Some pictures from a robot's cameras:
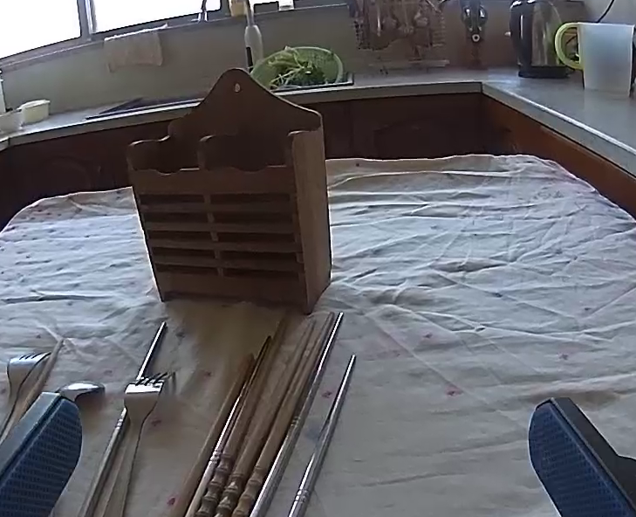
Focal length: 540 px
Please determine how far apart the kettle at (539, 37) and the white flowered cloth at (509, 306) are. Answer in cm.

Approximately 122.1 cm

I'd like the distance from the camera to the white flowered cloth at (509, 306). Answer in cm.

Approximately 38.8 cm

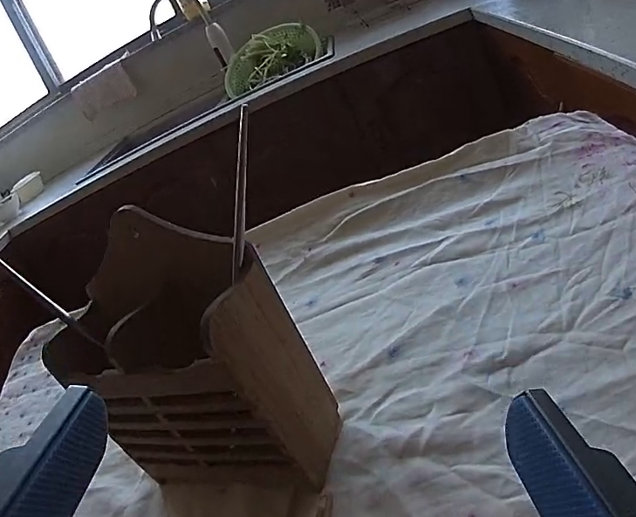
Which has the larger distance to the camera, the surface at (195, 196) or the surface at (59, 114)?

The surface at (59, 114)

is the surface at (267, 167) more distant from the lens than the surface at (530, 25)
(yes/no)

Yes

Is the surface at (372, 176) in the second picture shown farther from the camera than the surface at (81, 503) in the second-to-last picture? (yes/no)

Yes

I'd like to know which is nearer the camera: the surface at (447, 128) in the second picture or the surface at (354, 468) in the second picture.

The surface at (354, 468) in the second picture

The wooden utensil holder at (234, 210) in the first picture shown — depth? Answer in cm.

Approximately 40.0 cm

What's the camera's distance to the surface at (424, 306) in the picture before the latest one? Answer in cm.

Approximately 40.4 cm

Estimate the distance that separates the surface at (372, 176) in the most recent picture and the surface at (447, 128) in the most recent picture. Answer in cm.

Approximately 22.4 cm

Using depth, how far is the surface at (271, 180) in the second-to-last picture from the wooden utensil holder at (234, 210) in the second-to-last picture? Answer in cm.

Approximately 4.1 cm

